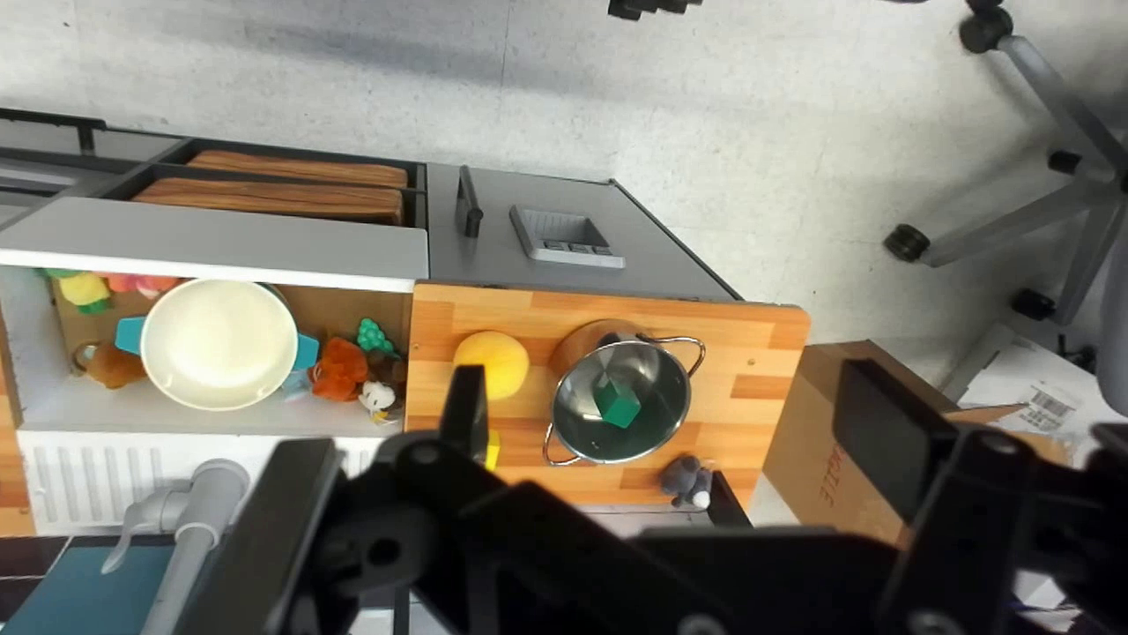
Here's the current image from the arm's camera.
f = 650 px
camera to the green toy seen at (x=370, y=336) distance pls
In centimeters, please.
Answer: Estimated at 65.4 centimeters.
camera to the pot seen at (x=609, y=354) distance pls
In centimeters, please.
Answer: Estimated at 62.8 centimeters.
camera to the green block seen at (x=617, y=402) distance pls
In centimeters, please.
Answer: Estimated at 61.6 centimeters.
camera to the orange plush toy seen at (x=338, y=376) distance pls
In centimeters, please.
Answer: Estimated at 63.0 centimeters.
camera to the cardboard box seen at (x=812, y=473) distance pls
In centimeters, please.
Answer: Estimated at 122.2 centimeters.
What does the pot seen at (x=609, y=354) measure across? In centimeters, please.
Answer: roughly 12.5 centimeters
